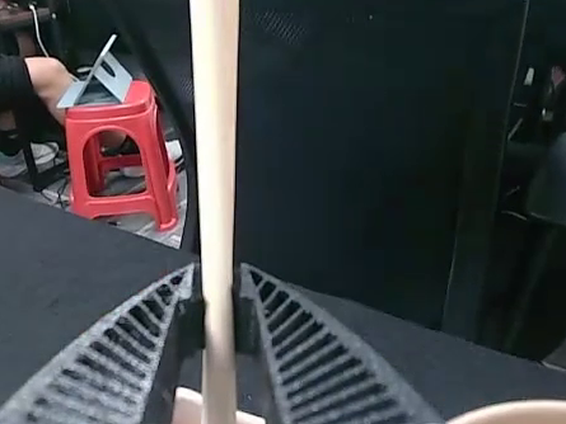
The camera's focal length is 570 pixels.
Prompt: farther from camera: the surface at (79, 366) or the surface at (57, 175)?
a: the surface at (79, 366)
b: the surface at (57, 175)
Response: b: the surface at (57, 175)

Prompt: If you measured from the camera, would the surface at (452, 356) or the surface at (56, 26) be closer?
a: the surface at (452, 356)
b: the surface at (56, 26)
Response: a: the surface at (452, 356)

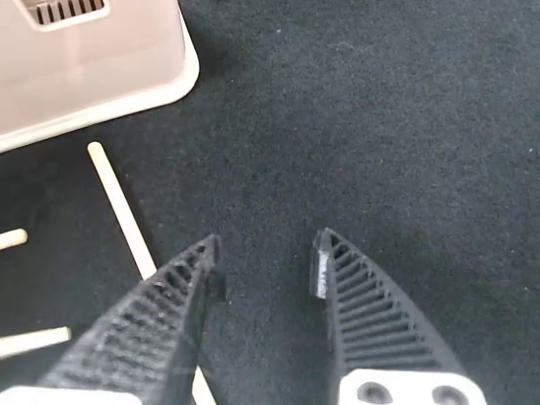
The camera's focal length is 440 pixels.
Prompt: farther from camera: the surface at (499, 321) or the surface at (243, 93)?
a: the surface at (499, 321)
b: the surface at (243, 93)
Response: b: the surface at (243, 93)

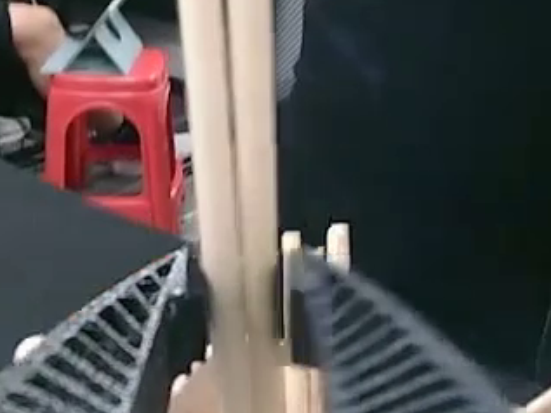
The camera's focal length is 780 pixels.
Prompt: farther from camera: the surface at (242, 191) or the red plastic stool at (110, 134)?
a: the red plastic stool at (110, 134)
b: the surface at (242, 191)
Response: a: the red plastic stool at (110, 134)

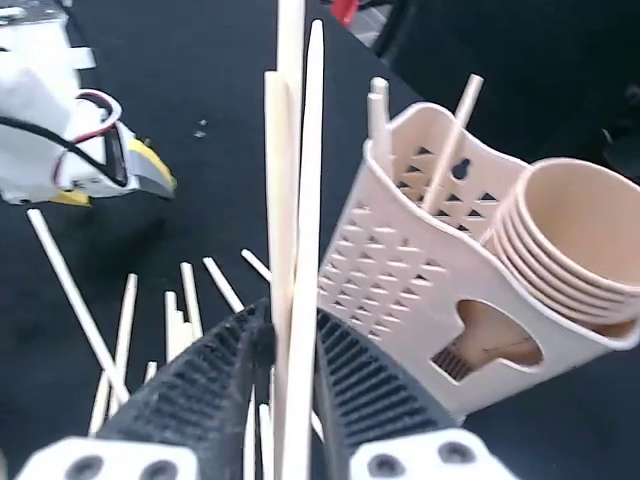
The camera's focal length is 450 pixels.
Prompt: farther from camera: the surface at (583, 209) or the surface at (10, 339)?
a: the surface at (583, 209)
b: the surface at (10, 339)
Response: b: the surface at (10, 339)

